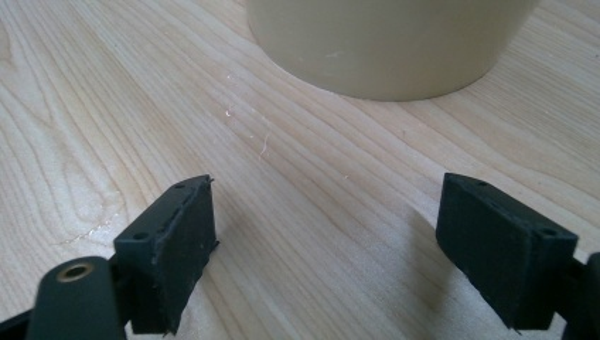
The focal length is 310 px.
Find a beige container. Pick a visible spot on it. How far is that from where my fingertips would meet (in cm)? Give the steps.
Where the fingertips would meet: pixel (323, 187), depth ~ 11.2 cm
Beige container: pixel (384, 50), depth ~ 11.1 cm
Forward = object depth - fingertip depth = 11.1 - 11.2 = -0.1 cm
Right of the fingertips ~ 2.2 cm
Down from the fingertips ~ -5.0 cm
Straight-line distance = sqrt(forward**2 + right**2 + down**2) = sqrt((-0.1)**2 + 2.2**2 + (-5.0)**2) = 5.5 cm
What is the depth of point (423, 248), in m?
0.102
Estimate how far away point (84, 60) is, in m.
0.145
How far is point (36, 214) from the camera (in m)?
0.107
